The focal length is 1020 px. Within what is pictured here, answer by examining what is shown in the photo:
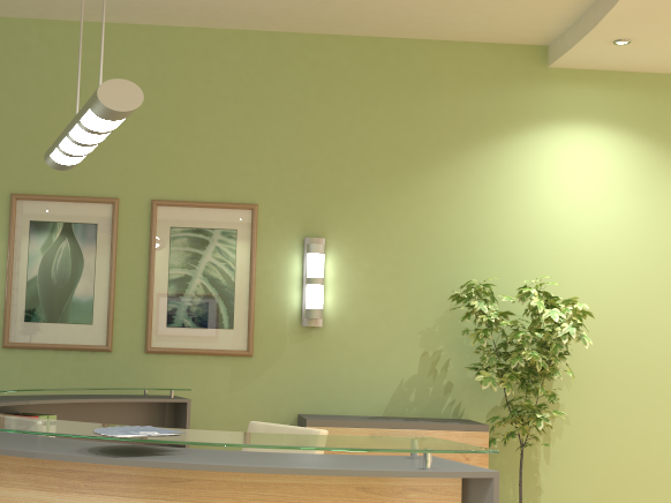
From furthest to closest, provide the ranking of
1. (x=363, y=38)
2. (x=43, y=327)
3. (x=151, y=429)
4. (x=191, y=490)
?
(x=363, y=38) → (x=43, y=327) → (x=151, y=429) → (x=191, y=490)

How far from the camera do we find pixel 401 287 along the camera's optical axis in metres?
6.81

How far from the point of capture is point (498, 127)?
7004 millimetres

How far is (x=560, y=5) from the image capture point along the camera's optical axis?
628cm

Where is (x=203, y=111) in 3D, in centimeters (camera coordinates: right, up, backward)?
(-87, 93, -671)

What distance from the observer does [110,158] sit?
6.59 meters

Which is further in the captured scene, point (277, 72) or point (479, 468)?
point (277, 72)

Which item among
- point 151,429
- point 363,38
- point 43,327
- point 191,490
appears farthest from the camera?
point 363,38

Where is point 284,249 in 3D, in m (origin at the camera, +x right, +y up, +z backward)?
(-0.34, 0.01, -6.71)

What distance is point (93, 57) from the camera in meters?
6.63

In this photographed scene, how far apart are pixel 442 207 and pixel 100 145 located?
2294 mm

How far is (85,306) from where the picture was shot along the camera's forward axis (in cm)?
648

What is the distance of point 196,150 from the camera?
668 centimetres

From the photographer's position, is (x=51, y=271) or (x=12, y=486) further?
(x=51, y=271)

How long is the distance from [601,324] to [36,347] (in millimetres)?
3716

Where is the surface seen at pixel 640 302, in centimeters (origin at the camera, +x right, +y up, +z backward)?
(203, -34, -704)

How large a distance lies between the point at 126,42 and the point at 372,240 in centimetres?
210

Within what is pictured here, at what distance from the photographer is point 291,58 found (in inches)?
269

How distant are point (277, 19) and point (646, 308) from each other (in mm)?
3113

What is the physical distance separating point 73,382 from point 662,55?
170 inches

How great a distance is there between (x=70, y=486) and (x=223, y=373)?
362cm

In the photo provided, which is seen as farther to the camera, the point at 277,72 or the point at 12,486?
the point at 277,72

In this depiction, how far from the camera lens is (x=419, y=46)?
6.97m
